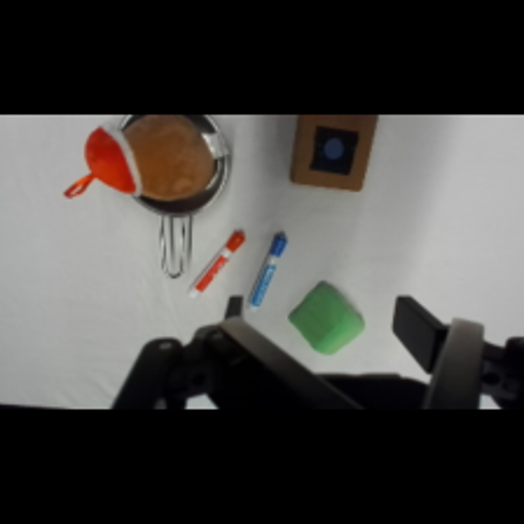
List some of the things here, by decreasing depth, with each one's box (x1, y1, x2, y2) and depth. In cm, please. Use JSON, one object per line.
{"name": "green block", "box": [290, 283, 365, 356], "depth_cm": 40.7}
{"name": "red marker", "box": [189, 232, 246, 297], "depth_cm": 40.1}
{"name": "blue marker", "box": [250, 234, 288, 311], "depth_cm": 39.9}
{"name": "metal pan", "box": [122, 115, 232, 278], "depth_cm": 35.5}
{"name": "brown cardboard box", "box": [290, 115, 379, 192], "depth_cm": 34.2}
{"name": "brown plush toy", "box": [66, 115, 215, 201], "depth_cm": 29.7}

